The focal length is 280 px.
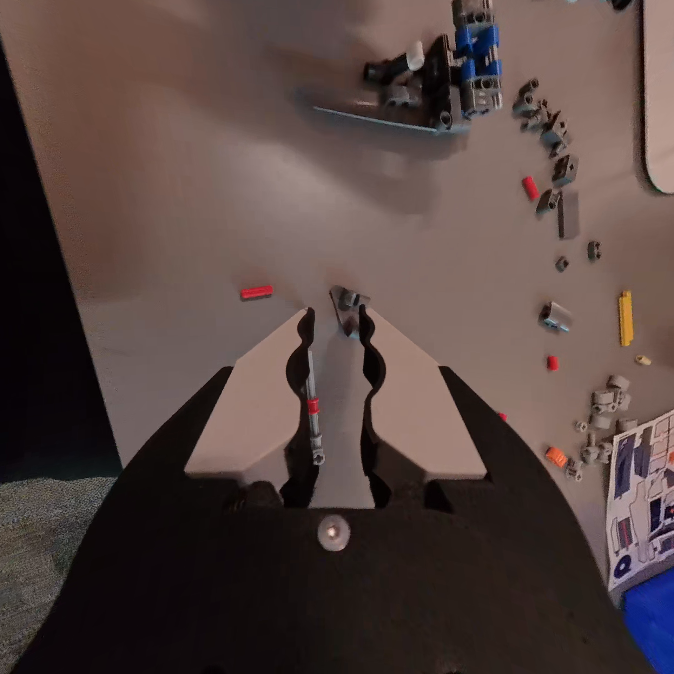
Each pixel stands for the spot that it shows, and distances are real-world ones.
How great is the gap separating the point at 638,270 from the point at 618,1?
0.704ft

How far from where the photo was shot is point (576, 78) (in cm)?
19.7

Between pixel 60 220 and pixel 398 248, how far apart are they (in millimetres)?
163

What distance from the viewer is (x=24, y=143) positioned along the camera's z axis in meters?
0.120

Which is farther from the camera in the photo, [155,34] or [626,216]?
[626,216]

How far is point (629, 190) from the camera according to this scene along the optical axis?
0.221 meters

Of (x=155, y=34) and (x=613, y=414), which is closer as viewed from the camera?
(x=155, y=34)

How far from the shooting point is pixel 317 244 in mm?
155

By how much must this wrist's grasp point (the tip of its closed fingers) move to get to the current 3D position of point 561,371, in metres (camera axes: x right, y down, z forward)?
(0.170, 0.041, 0.063)

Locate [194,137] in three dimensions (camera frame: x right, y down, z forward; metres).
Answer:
(-0.068, -0.095, 0.134)

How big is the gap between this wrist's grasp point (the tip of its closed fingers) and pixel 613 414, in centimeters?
25.7

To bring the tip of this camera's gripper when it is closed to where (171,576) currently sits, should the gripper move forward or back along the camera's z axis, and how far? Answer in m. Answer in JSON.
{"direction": "back", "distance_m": 0.108}

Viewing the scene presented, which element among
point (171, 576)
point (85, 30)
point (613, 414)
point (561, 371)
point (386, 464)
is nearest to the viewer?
point (171, 576)

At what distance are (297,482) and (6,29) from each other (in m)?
0.237

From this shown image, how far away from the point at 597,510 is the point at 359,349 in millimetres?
262

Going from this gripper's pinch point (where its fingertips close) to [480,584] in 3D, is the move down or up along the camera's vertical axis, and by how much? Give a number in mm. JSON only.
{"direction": "down", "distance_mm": 53}

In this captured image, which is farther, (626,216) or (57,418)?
(57,418)

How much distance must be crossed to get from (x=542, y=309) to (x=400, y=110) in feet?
0.536

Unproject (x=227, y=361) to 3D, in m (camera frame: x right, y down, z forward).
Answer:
(-0.057, 0.013, 0.147)

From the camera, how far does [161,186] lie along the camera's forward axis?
0.433ft

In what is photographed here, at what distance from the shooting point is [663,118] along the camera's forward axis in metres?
0.219

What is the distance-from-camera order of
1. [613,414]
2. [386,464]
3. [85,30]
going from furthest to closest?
[613,414], [85,30], [386,464]

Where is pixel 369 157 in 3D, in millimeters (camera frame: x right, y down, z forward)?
(18, -101, 160)

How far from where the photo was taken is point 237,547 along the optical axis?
0.047 meters

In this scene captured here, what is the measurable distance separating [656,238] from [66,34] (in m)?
0.398

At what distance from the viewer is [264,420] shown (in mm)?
74

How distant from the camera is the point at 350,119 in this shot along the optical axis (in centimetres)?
15.4
